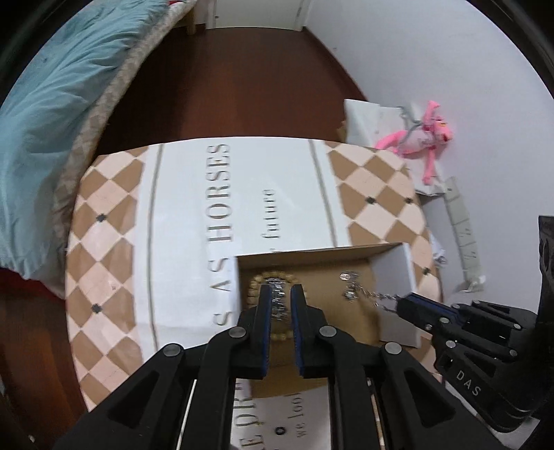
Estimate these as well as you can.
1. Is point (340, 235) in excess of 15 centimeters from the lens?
yes
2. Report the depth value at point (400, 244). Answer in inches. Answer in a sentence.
In this image, the depth of point (400, 244) is roughly 7.9 inches.
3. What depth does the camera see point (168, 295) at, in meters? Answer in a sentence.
Point (168, 295) lies at roughly 0.206 meters from the camera.
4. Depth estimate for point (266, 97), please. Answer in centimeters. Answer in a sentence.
Point (266, 97) sits 93.3 centimeters from the camera.
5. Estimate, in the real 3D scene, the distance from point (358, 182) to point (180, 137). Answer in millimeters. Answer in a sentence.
As the crow flies, point (358, 182) to point (180, 137) is 801 millimeters.
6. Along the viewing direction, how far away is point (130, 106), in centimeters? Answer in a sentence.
Seen from the camera, point (130, 106) lies at a depth of 78.2 centimeters.
